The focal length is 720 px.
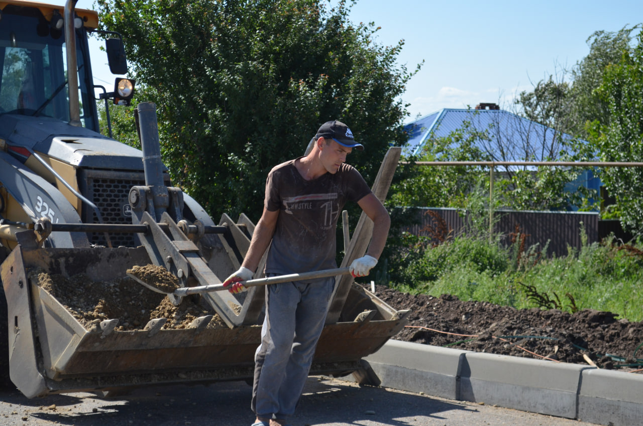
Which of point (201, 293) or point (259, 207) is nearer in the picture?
point (201, 293)

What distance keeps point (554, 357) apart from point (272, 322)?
2809 mm

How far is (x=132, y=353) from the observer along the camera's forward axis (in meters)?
4.73

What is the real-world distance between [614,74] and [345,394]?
1077 cm

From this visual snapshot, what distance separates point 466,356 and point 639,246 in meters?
7.54

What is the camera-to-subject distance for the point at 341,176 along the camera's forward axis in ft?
15.0

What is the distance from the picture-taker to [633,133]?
13.6 m

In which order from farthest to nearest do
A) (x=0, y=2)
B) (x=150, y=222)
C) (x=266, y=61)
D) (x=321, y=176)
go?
(x=266, y=61) → (x=0, y=2) → (x=150, y=222) → (x=321, y=176)

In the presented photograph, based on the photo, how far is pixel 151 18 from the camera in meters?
11.7

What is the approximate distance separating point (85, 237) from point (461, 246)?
306 inches

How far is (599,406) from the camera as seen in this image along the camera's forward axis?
5242 millimetres

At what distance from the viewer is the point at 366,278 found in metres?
10.9

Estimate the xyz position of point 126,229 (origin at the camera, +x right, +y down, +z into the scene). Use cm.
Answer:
(-153, 13, 562)

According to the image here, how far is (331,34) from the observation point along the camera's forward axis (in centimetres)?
1088

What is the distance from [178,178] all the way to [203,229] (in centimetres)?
545

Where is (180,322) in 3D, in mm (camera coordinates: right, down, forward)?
(-1000, 774, 5082)

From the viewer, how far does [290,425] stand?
177 inches

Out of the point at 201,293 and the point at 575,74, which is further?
the point at 575,74

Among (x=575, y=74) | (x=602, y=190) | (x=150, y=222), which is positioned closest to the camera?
(x=150, y=222)

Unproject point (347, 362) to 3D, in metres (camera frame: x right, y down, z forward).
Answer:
(0.22, 1.24, 5.95)

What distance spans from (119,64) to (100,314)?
3188 millimetres

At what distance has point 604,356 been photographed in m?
5.98
